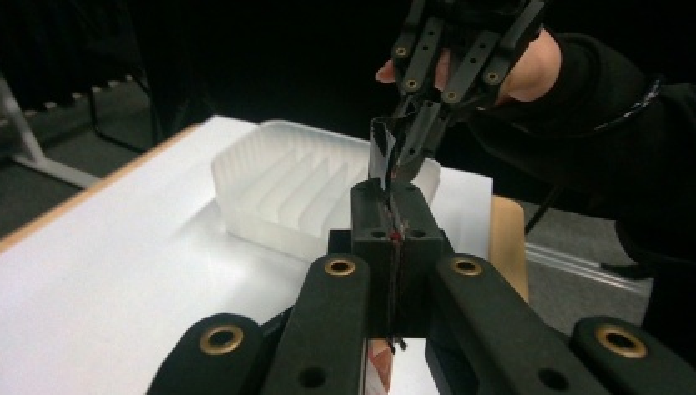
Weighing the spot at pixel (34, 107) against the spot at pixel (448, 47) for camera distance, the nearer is the spot at pixel (448, 47).
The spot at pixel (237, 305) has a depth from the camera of 35.3 centimeters.
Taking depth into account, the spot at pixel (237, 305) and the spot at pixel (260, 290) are 2.7 centimeters apart.
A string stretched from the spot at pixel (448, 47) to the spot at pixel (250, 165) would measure 29.8 centimeters.
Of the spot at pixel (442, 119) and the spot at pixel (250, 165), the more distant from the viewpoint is the spot at pixel (250, 165).
